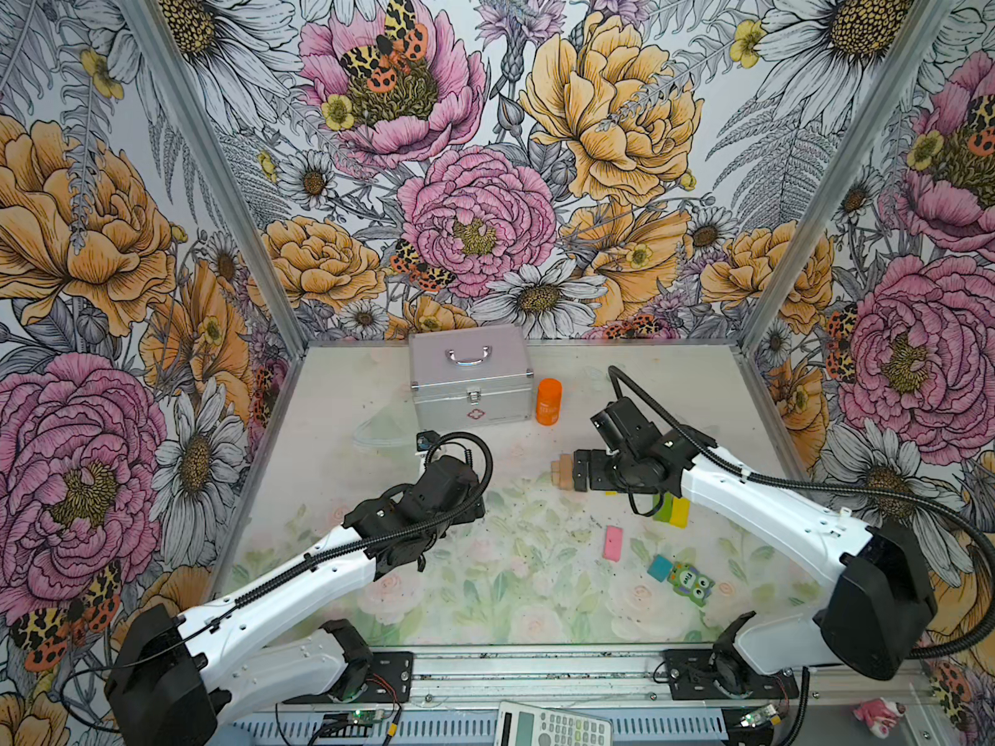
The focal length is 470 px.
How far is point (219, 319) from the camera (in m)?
0.94
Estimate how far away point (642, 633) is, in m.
0.81
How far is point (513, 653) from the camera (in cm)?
79.0
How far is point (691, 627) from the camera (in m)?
0.81
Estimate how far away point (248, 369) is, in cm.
104.6
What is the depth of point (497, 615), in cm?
81.7
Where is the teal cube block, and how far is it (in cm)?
(658, 567), 86.9 cm
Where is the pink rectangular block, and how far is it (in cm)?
(613, 539), 90.5 cm
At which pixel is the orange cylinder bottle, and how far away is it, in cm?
(548, 391), 102.4 cm
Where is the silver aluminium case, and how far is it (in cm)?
(476, 375), 96.4 cm
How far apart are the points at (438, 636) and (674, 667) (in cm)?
38.9
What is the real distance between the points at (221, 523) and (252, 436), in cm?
20.1
